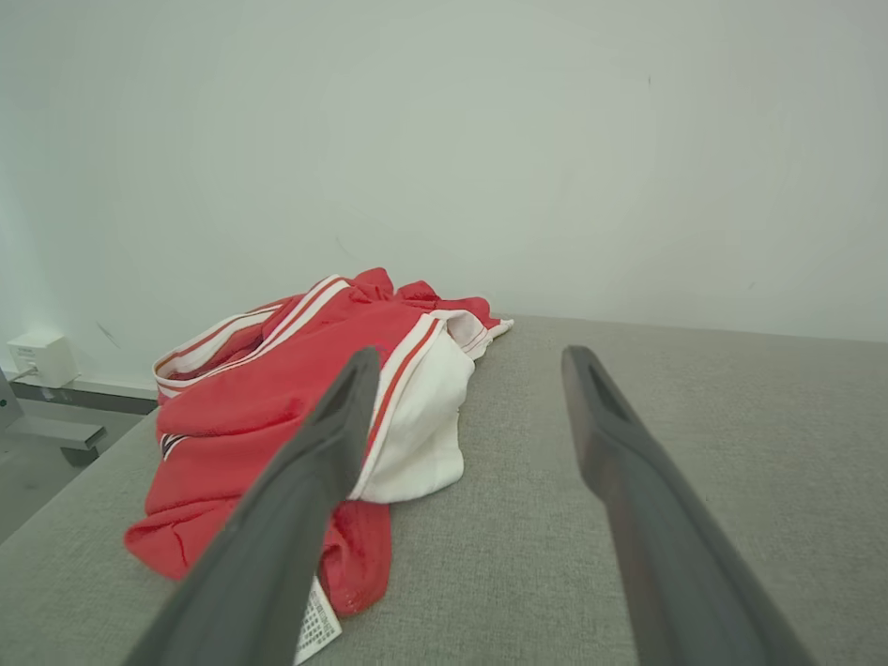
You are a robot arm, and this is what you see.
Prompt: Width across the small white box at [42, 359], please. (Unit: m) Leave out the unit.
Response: 0.097

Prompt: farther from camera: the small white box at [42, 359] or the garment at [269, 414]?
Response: small white box

